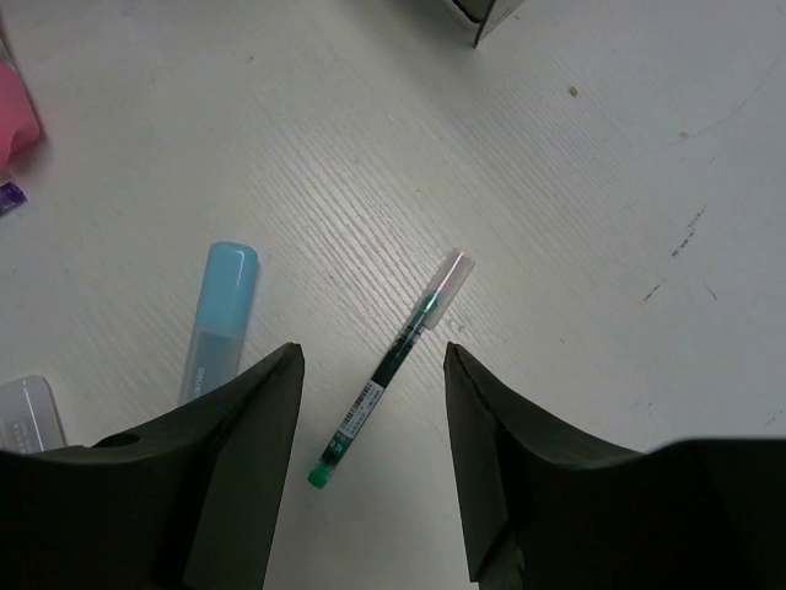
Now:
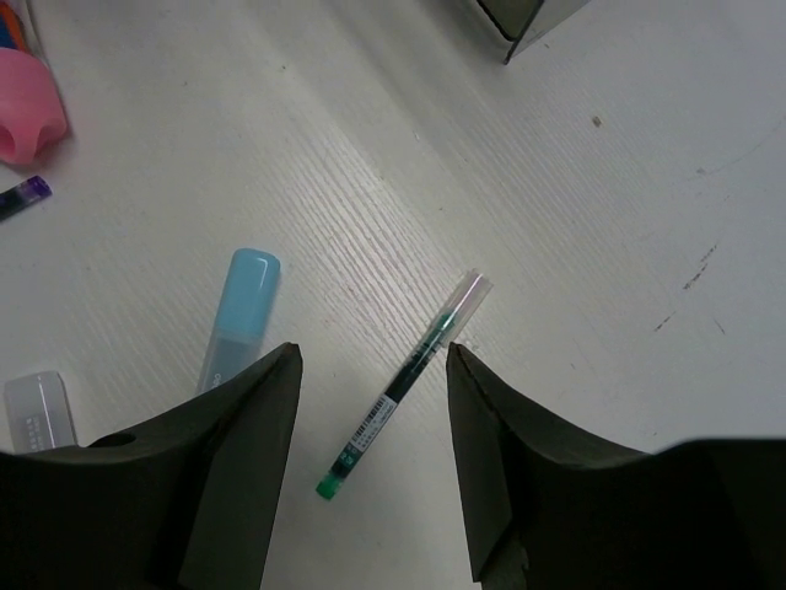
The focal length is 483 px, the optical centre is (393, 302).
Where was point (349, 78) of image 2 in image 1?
[318, 64]
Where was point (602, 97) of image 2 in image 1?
[577, 67]
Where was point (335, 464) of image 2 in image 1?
[325, 452]
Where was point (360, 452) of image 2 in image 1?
[349, 439]
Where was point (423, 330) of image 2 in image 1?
[406, 313]
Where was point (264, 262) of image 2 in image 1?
[241, 254]
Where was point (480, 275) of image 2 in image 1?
[461, 255]
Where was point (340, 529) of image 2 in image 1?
[334, 517]
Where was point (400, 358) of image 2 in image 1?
[385, 342]
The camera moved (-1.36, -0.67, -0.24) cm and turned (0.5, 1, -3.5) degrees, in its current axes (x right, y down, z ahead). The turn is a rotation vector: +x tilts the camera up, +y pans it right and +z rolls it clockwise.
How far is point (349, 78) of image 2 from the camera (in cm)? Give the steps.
Same point in image 1: (318, 64)
Lens distortion: small
With the camera's turn undone = (318, 64) rotated by (-0.5, -1, 3.5) degrees = (324, 64)
Shift in x = 324 - 349 = -25 px
Pixels from centre = 324 - 393 = -69 px
Depth = (focal length * move right - pixels from centre * move ahead) / shift = (483 * (-1.36) - (-69) * (-0.24)) / (-25) = (-656.88 - 16.56) / (-25) = -673.44 / (-25) = 26.9 cm
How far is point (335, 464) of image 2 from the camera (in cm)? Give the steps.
Same point in image 1: (325, 452)
Lens distortion: small
With the camera's turn undone = (325, 452) rotated by (-0.5, -1, 3.5) degrees = (307, 452)
Shift in x = 307 - 335 = -28 px
Pixels from centre = 307 - 393 = -86 px
Depth = (focal length * move right - pixels from centre * move ahead) / shift = (483 * (-1.36) - (-86) * (-0.24)) / (-28) = (-656.88 - 20.64) / (-28) = -677.52 / (-28) = 24.2 cm
